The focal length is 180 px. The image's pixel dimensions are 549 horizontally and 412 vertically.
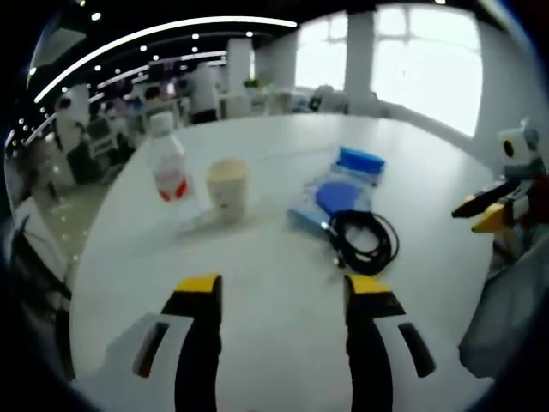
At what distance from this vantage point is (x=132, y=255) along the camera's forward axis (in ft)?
0.659

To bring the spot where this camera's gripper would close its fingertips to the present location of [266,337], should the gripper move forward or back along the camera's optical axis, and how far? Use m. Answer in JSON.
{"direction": "forward", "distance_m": 0.019}

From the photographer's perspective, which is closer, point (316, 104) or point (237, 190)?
point (237, 190)

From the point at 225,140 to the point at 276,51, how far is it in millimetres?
5138

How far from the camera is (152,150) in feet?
0.573

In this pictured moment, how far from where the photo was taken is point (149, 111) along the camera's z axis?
1.415 m

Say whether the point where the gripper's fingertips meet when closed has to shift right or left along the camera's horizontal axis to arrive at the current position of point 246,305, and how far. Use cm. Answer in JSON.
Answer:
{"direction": "left", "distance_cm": 3.5}

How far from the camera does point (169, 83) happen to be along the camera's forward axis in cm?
204.1

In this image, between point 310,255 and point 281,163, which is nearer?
point 310,255

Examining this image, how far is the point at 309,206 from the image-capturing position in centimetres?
29.7

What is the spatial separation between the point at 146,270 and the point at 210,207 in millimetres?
157

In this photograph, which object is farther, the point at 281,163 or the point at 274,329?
the point at 281,163

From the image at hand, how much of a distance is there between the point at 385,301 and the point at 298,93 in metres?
3.319

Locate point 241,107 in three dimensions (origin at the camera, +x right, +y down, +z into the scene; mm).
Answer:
(-646, -1517, 2613)

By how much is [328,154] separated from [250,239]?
37.8cm

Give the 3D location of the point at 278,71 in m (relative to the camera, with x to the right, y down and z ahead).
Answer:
(-0.090, -3.625, 4.143)

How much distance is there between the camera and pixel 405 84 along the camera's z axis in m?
1.669

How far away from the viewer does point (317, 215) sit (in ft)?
0.899

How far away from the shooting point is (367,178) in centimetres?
36.5

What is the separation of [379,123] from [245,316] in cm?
145.8

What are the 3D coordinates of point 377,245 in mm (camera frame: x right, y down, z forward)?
(134, 61, 224)

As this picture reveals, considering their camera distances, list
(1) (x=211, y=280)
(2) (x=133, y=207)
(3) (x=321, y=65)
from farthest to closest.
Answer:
(3) (x=321, y=65)
(2) (x=133, y=207)
(1) (x=211, y=280)

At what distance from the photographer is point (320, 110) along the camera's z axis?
2.109m

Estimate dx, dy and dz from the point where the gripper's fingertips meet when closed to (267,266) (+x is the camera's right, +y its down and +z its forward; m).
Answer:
(-0.015, 0.029, 0.091)

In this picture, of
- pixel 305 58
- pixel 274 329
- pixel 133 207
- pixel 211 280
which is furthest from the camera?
pixel 305 58

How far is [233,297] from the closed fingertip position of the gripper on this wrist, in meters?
0.093

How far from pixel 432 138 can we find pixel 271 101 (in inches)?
74.42
